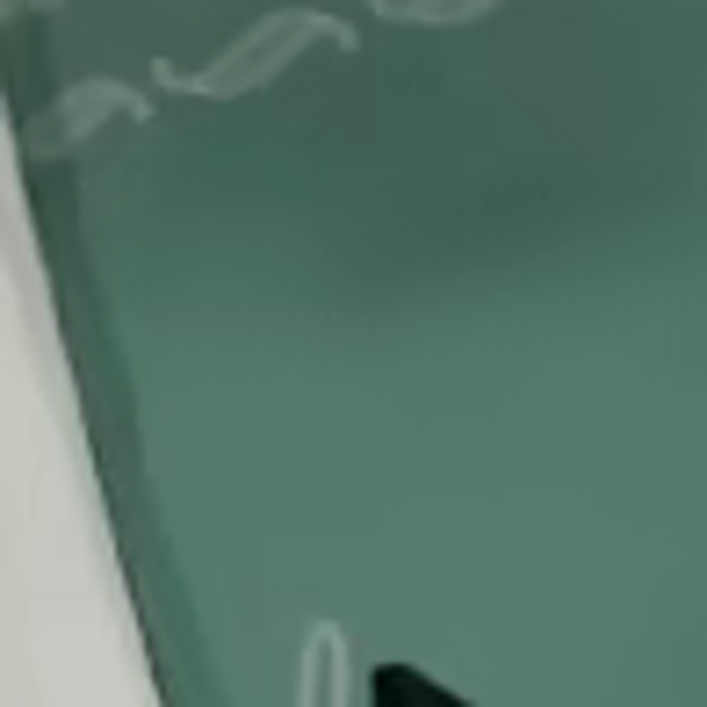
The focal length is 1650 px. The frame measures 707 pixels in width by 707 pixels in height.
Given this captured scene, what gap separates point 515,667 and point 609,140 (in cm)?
8.1

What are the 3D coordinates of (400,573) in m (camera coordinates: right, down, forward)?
(0.007, 0.034, 0.260)

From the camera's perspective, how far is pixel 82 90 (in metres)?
0.264

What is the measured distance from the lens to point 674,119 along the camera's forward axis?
226mm

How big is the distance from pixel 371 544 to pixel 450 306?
0.041 meters

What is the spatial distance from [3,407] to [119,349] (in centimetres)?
2.8

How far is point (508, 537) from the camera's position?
25.1 cm

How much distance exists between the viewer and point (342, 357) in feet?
0.840

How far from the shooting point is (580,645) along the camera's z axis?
250 millimetres

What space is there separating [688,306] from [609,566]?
41 millimetres

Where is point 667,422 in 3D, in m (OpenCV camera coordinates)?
(0.043, 0.010, 0.237)

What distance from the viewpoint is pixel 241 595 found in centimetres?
27.5

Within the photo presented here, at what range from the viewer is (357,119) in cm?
24.5

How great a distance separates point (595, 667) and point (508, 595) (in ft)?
0.053

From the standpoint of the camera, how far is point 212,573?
0.276 m

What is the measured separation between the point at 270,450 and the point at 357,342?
2.5 centimetres

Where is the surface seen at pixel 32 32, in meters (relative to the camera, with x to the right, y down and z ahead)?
(-0.052, -0.052, 0.266)

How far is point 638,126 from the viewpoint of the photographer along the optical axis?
0.229 meters
